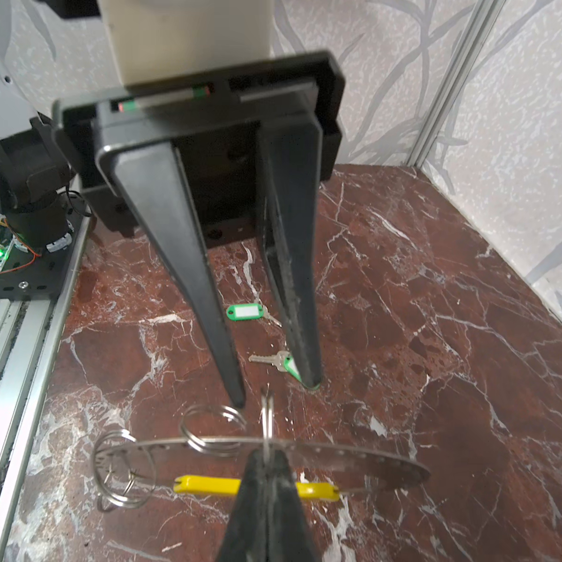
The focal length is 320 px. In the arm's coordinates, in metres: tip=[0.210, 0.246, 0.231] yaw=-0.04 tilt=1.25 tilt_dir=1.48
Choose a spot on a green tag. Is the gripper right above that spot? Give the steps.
Green tag: pixel (251, 311)
Spot straight below the gripper: (217, 561)
Gap right in the picture ≈ 0.021 m
Gap up in the picture ≈ 0.237 m
Picture right, in the arm's axes = (cos(yaw), sin(yaw)) = (cos(-0.04), sin(-0.04)) = (0.999, -0.040)
Picture up, in the arm's axes = (-sin(yaw), cos(yaw)) = (0.040, 0.999)
Move = gap right × picture right + gap up × picture up = 0.021 × (0.999, -0.040) + 0.237 × (0.040, 0.999) = (0.030, 0.236) m
Target = tip + move = (0.210, 0.246) + (0.030, 0.236) = (0.240, 0.482) m
Length of the move = √(0.030² + 0.236²) = 0.238 m
Lined up (within 0.02 m)? 0.238 ≥ 0.02, so no
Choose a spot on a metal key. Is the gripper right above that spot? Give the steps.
Metal key: pixel (276, 359)
Spot straight below the gripper: (217, 561)
Gap right in the picture ≈ 0.052 m
Gap up in the picture ≈ 0.173 m
Picture right, in the arm's axes = (cos(yaw), sin(yaw)) = (cos(-0.04), sin(-0.04)) = (0.999, -0.040)
Picture up, in the arm's axes = (-sin(yaw), cos(yaw)) = (0.040, 0.999)
Move = gap right × picture right + gap up × picture up = 0.052 × (0.999, -0.040) + 0.173 × (0.040, 0.999) = (0.059, 0.171) m
Target = tip + move = (0.210, 0.246) + (0.059, 0.171) = (0.269, 0.417) m
Length of the move = √(0.059² + 0.171²) = 0.181 m
Lined up (within 0.02 m)? 0.181 ≥ 0.02, so no
